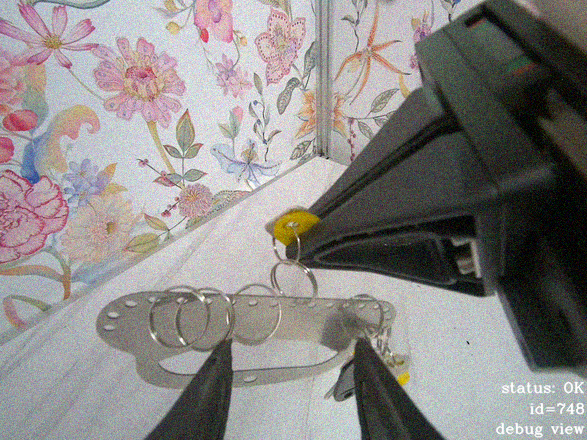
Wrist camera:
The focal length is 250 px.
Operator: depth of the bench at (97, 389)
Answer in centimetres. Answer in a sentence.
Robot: The bench at (97, 389) has a depth from the camera of 34.1 cm.
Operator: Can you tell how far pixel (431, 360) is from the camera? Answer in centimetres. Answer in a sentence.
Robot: Pixel (431, 360) has a depth from the camera of 33.6 cm.
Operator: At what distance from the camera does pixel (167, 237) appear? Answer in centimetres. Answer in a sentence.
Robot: The camera is separated from pixel (167, 237) by 59.8 cm.
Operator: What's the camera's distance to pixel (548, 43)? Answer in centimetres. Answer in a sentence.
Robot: The depth of pixel (548, 43) is 6.0 cm.
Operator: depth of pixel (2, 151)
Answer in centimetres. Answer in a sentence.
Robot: The estimated depth of pixel (2, 151) from the camera is 36.4 cm.
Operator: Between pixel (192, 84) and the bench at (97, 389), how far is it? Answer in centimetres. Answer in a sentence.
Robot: The bench at (97, 389) and pixel (192, 84) are 52.1 cm apart.
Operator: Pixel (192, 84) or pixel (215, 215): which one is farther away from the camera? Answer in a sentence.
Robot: From the camera's viewpoint, the farther of pixel (192, 84) and pixel (215, 215) is pixel (215, 215).
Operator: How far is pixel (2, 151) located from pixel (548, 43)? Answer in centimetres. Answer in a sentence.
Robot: The segment joining pixel (2, 151) and pixel (548, 43) has a length of 58.4 cm.
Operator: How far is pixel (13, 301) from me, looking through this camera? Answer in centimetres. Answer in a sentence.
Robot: The distance between the lens and pixel (13, 301) is 43.3 cm.
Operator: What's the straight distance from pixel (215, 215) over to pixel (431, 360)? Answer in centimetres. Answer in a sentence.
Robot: The distance separating pixel (215, 215) and pixel (431, 360) is roughly 51.5 cm.
